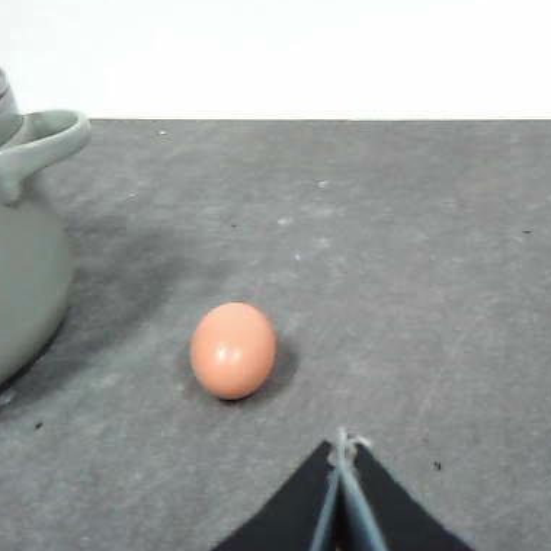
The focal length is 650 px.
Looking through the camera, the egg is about 31.6 cm away.
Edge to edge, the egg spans 4.3 cm.
